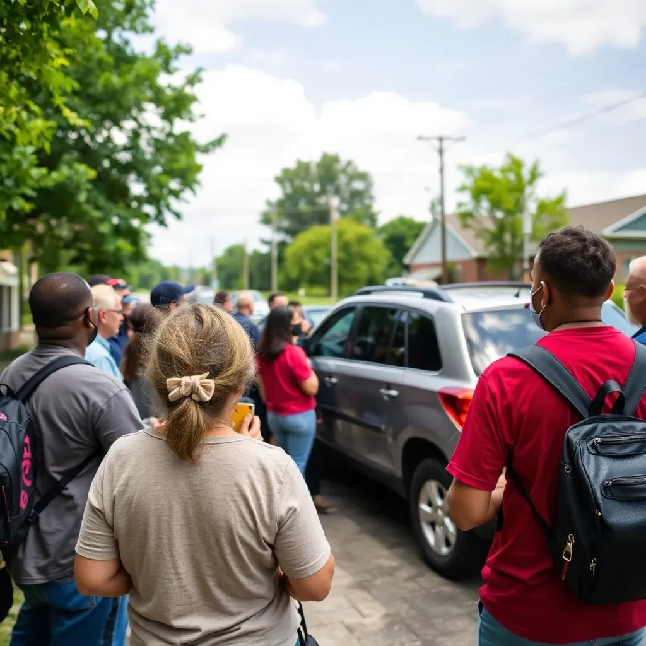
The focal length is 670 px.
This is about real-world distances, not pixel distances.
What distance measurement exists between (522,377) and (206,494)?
883 mm

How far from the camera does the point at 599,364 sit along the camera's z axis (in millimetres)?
1835

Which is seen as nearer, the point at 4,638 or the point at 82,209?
the point at 4,638

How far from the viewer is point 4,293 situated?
78.5ft

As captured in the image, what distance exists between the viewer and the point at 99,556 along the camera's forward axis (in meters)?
1.69

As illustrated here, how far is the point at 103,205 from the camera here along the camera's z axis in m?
15.3

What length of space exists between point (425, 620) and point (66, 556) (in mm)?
2361

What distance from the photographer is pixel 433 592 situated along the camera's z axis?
4.31m

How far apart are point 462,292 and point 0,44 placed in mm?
3468

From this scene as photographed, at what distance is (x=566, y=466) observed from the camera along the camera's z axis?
169 cm

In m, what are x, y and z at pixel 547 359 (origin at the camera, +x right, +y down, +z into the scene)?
(0.61, 0.10, 1.81)

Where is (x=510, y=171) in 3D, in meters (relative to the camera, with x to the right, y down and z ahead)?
(11.23, -9.04, 39.94)

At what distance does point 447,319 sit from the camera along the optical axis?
4559 mm

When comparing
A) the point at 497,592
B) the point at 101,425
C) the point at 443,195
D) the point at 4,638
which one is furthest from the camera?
the point at 443,195

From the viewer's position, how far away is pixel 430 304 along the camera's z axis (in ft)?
15.8

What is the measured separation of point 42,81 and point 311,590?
3598 millimetres

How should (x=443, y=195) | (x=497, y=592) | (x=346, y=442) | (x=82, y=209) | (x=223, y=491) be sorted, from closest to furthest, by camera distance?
1. (x=223, y=491)
2. (x=497, y=592)
3. (x=346, y=442)
4. (x=82, y=209)
5. (x=443, y=195)

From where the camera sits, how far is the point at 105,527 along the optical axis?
5.52 feet

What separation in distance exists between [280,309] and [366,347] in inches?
34.5

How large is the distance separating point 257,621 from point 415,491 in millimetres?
3236

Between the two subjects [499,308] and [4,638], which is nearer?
[4,638]

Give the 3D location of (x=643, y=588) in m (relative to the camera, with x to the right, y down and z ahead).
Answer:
(0.83, 0.68, 1.72)

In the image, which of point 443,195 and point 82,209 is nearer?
point 82,209
